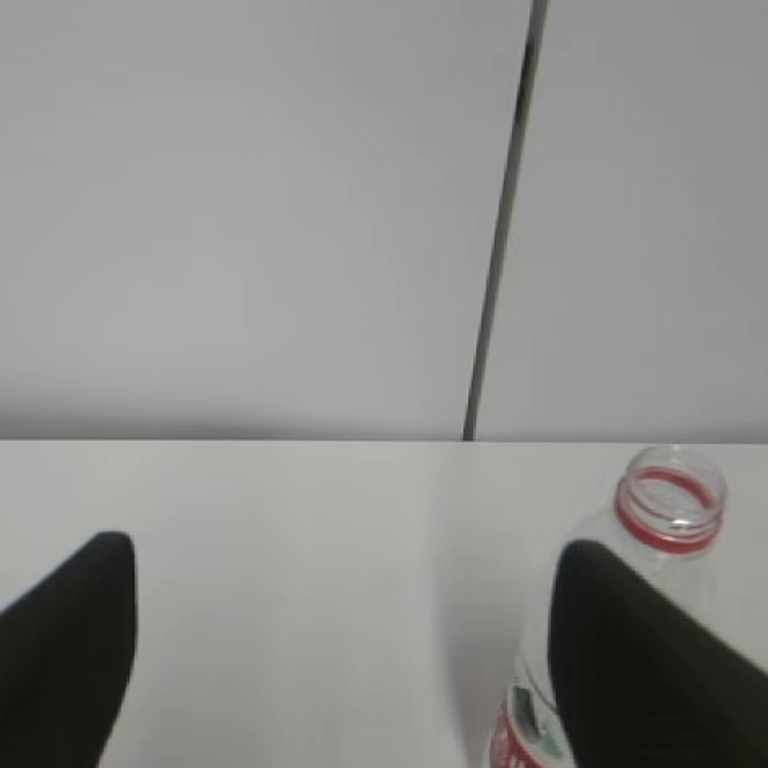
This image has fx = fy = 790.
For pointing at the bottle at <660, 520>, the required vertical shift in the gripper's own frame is down.
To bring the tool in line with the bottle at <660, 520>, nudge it right.
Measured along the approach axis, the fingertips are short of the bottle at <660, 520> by 0.104 meters.
